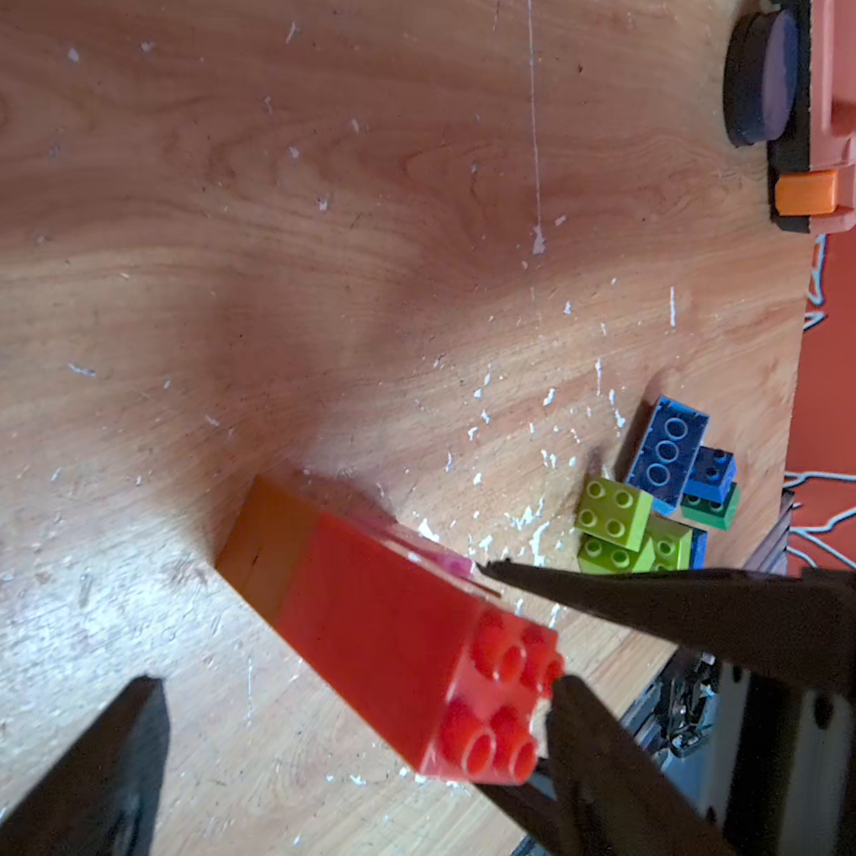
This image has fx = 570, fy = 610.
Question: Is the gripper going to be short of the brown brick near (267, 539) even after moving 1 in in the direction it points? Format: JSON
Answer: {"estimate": true}

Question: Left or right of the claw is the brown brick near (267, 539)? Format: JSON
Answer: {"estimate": "left"}

